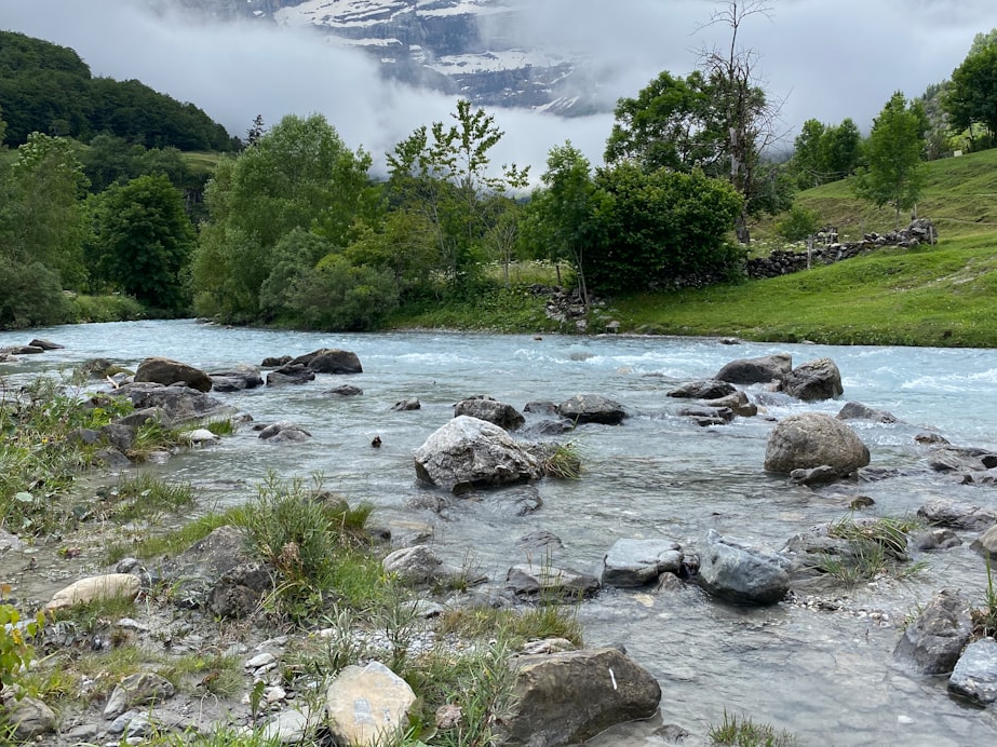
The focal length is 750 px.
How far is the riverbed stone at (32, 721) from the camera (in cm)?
400.0
